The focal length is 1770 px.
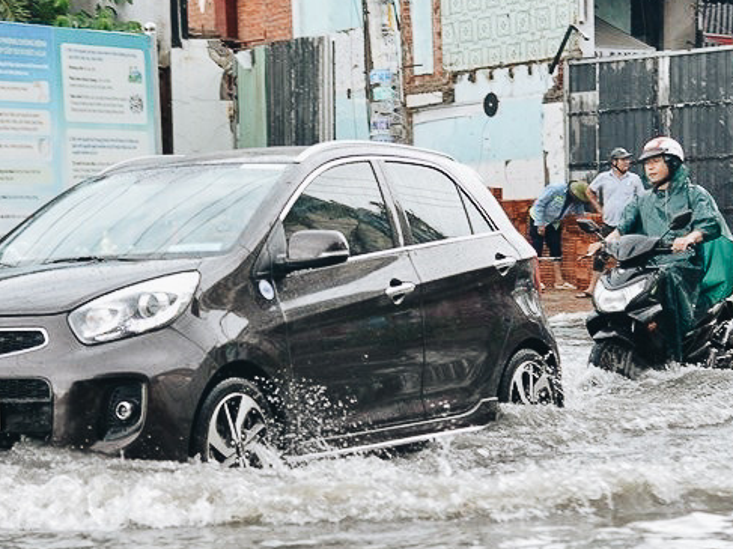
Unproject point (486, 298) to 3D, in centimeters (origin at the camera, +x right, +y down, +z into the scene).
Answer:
(60, 12, 886)

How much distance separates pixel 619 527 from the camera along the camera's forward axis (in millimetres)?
6289

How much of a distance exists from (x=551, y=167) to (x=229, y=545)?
21.0 metres

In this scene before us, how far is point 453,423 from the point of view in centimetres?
849

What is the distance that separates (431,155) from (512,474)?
2.41 meters

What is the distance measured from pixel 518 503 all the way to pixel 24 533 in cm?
186

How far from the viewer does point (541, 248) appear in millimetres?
23230

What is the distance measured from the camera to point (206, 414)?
684 cm

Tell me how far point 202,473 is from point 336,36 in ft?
67.4

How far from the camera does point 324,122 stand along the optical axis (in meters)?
27.0

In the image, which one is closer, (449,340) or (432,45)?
(449,340)

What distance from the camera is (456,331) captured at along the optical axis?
8569mm

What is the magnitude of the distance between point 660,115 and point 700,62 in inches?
36.5

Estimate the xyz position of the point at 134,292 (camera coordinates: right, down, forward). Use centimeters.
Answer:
(-91, 7, 695)

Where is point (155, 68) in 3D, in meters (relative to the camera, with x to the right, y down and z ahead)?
(-1.95, -1.90, 16.40)

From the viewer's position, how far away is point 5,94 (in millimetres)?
14992

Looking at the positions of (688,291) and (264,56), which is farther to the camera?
(264,56)

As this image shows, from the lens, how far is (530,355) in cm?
928

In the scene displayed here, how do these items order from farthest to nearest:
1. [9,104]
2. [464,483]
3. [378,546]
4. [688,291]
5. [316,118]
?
[316,118]
[9,104]
[688,291]
[464,483]
[378,546]

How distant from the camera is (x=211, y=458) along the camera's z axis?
6.85 meters

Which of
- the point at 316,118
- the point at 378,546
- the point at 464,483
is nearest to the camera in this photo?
the point at 378,546

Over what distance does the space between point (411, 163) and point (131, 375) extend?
105 inches

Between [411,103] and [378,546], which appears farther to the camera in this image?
[411,103]
